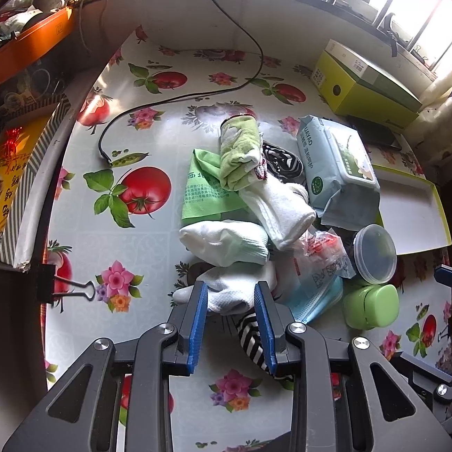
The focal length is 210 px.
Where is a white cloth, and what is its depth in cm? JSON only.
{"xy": [221, 243], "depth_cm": 18.2}
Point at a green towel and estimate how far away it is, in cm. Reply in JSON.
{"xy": [240, 140], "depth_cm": 22.2}
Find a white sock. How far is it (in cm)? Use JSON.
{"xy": [281, 209], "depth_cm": 20.0}
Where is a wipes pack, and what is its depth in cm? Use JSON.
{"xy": [343, 185], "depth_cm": 22.3}
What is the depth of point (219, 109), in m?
0.31
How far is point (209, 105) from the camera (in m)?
0.31
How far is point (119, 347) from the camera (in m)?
0.07
